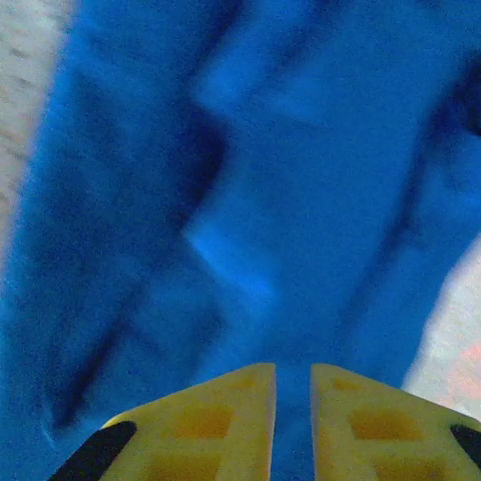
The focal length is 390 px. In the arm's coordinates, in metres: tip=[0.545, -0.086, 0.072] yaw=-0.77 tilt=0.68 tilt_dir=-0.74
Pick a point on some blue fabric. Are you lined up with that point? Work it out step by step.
Blue fabric: at (264, 179)
Where the gripper would land if lowered vertically: (188, 281)
Gap right in the image ~ 0.032 m
Gap up in the image ~ 0.031 m
Image right, in the arm's axes = (cos(yaw), sin(yaw)) = (cos(-0.77), sin(-0.77)) = (0.718, -0.696)
Image up, in the arm's axes = (-sin(yaw), cos(yaw)) = (0.696, 0.718)
Move = gap right * image right + gap up * image up = 0.032 * (0.718, -0.696) + 0.031 * (0.696, 0.718) = (0.045, 0.000) m
Goal = tip + move = (0.545, -0.086) + (0.045, 0.000) = (0.590, -0.086) m
Length of the move = sqrt(0.045**2 + 0.000**2) = 0.045 m
Lined up (within 0.02 m)? 0.045 >= 0.02, so no
